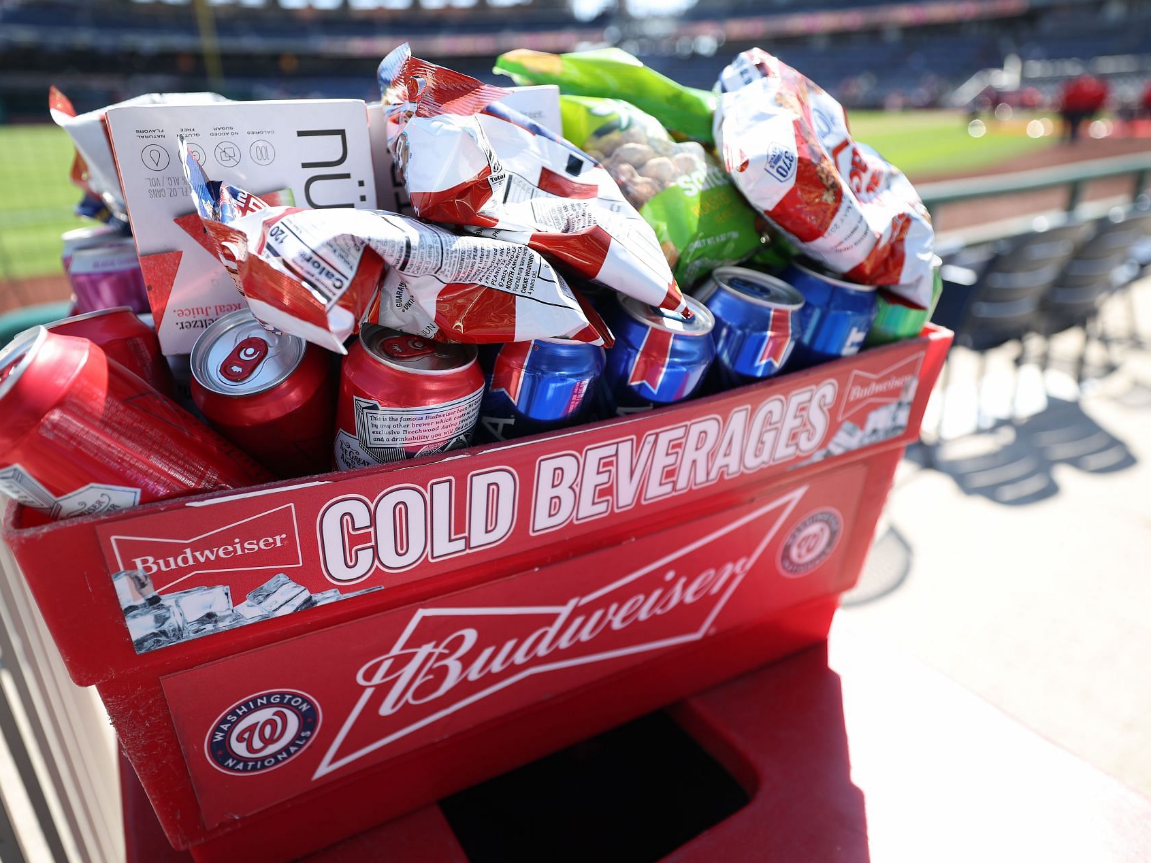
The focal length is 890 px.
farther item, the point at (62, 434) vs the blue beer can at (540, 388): The blue beer can at (540, 388)
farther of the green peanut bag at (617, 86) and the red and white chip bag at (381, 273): The green peanut bag
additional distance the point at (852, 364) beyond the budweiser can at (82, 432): 15.2 centimeters
